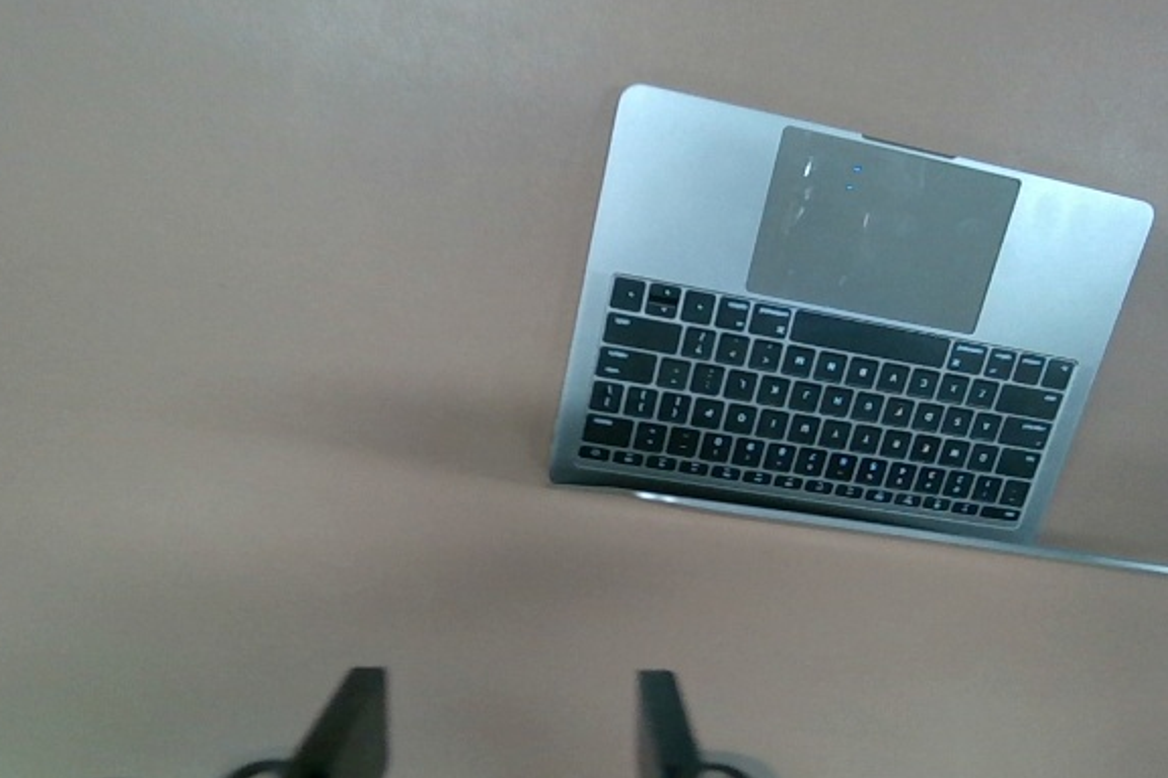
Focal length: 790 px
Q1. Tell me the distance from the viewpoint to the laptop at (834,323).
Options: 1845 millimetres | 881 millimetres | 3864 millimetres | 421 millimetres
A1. 421 millimetres

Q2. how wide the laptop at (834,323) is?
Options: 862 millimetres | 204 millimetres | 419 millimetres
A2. 204 millimetres

